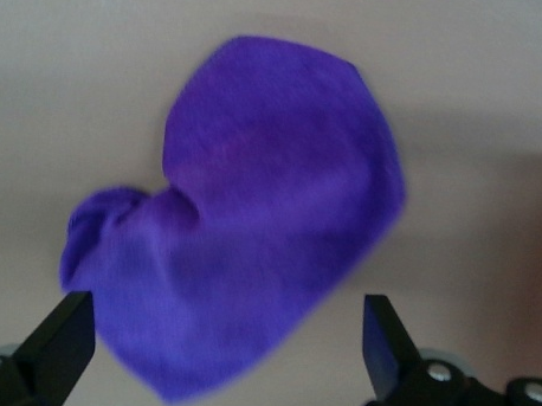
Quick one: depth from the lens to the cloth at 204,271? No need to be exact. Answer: 24 centimeters
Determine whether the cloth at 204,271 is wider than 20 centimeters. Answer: no
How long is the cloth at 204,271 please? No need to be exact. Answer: 22 centimeters
